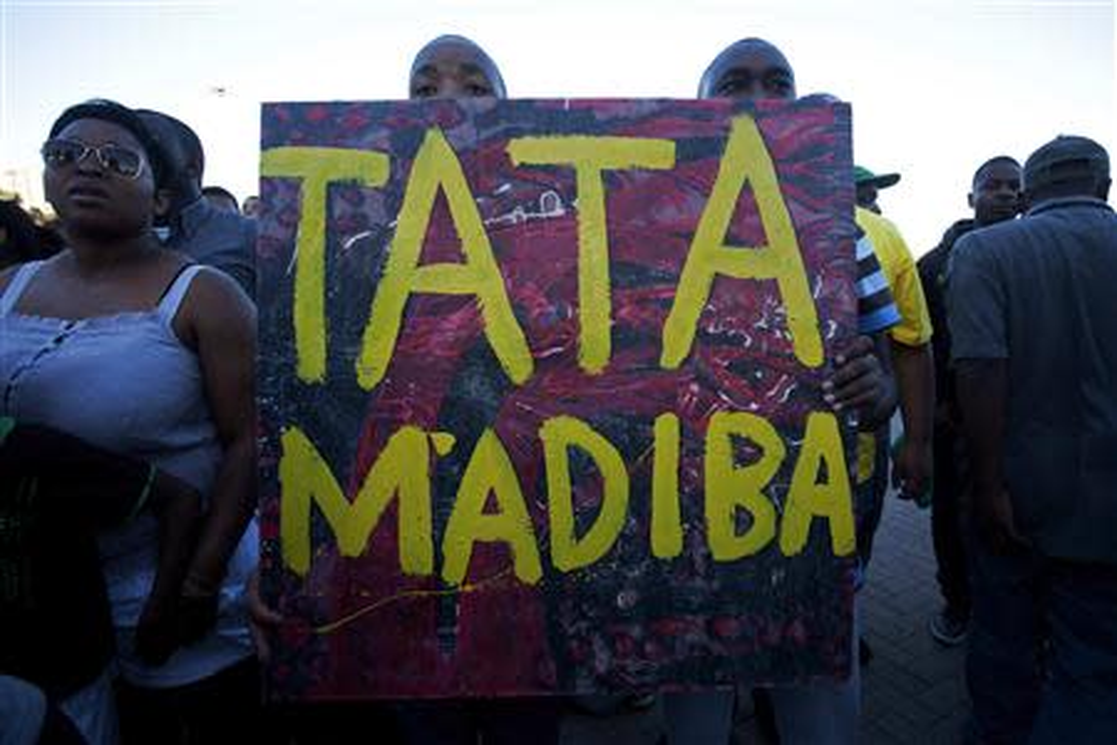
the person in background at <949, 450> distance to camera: 100.9 in
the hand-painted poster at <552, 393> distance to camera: 46.1 in
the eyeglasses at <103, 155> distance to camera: 49.8 in
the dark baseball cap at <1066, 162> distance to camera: 68.1 in
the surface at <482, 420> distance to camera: 45.9 in
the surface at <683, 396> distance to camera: 46.4 in
